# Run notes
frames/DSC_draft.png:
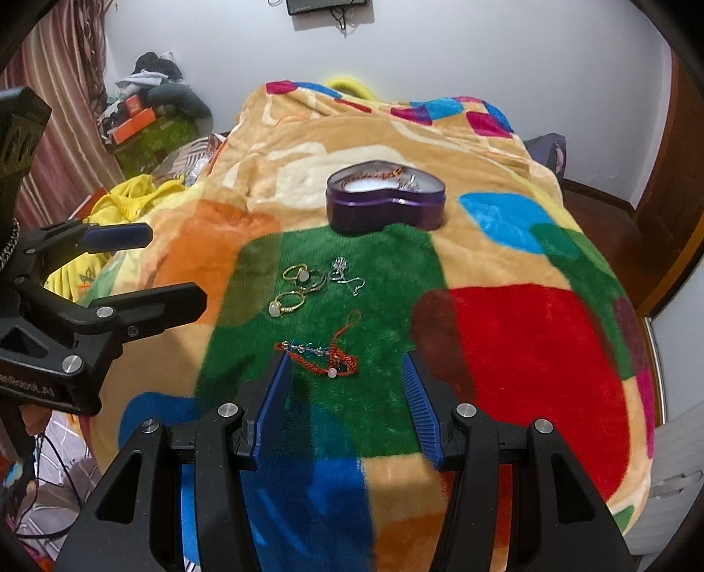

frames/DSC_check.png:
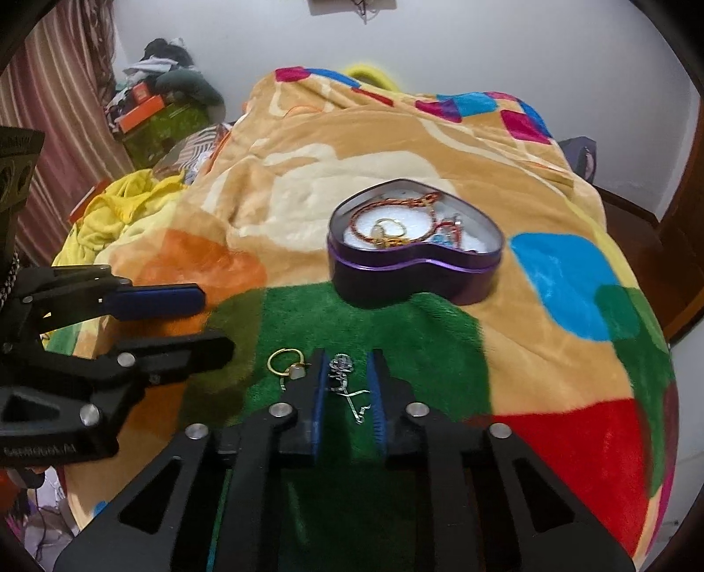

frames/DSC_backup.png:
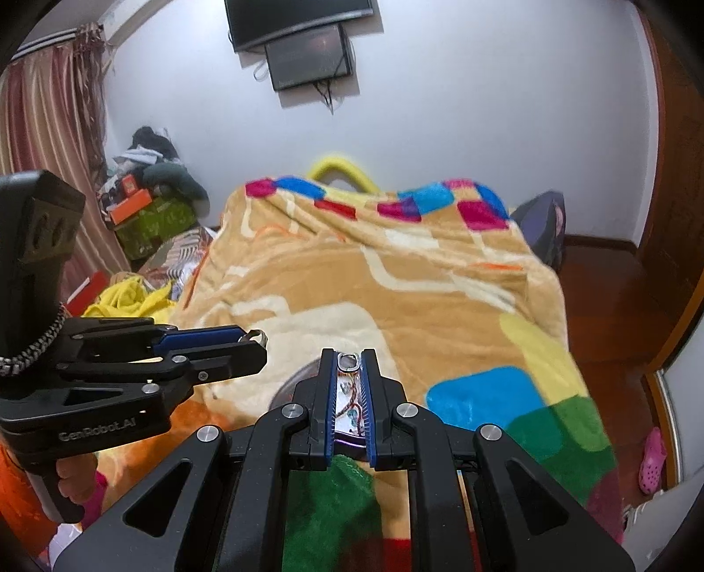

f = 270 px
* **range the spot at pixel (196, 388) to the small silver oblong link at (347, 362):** 20 centimetres.
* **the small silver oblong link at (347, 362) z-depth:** 12 centimetres.
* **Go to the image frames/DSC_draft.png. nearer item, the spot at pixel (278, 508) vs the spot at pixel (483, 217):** The spot at pixel (278, 508).
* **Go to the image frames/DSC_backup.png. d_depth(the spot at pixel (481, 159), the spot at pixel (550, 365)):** 92 centimetres.
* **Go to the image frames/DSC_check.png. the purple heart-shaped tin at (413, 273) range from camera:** 13 centimetres.
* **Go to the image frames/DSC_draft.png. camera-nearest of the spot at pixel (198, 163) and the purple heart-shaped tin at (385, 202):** The purple heart-shaped tin at (385, 202).
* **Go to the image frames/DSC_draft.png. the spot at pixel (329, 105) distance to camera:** 56 centimetres.
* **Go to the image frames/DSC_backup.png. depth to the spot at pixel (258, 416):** 22 centimetres.
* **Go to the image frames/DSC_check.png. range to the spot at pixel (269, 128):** 45 centimetres.
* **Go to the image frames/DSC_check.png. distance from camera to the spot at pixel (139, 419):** 10 centimetres.
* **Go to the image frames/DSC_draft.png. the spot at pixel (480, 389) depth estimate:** 12 centimetres.
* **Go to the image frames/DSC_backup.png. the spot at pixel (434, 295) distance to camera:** 31 centimetres.
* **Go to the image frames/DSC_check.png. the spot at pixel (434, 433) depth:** 7 centimetres.
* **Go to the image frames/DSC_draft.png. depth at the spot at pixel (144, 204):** 47 centimetres.
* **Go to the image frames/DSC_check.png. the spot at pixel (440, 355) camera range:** 12 centimetres.
